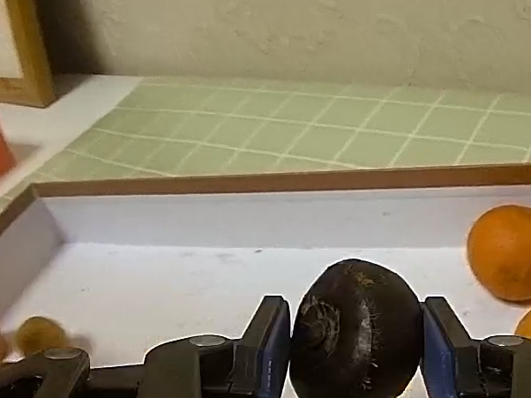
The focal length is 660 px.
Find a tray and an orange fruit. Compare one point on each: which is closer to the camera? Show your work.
Tray: pixel (137, 266), depth ≈ 35.2 cm
Orange fruit: pixel (514, 243), depth ≈ 25.6 cm
Compare the depths: 25.6 < 35.2
Answer: orange fruit
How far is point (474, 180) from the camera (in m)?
0.289
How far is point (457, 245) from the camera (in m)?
0.306
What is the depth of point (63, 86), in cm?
67.7
